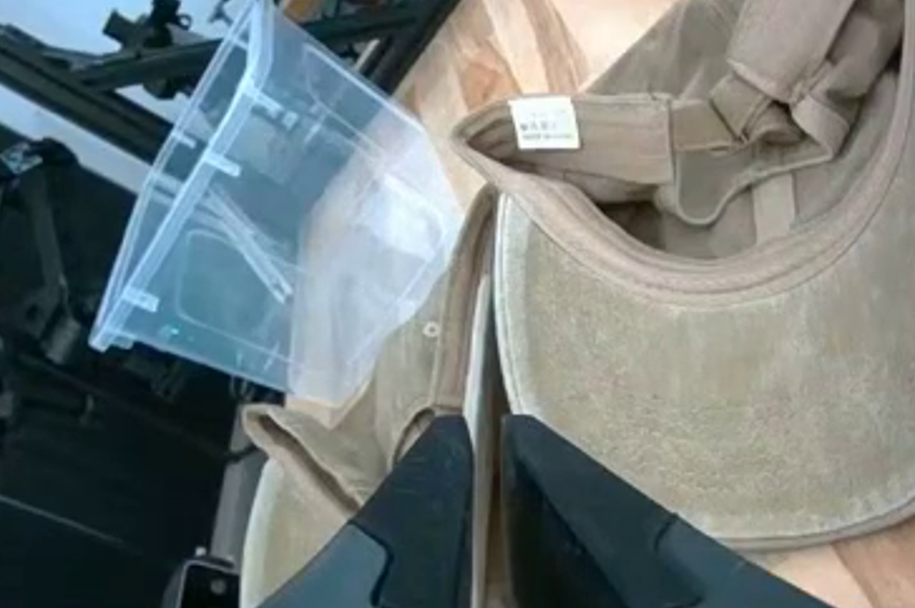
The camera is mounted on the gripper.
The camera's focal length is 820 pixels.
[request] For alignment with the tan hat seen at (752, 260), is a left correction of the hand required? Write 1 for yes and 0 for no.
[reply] 0
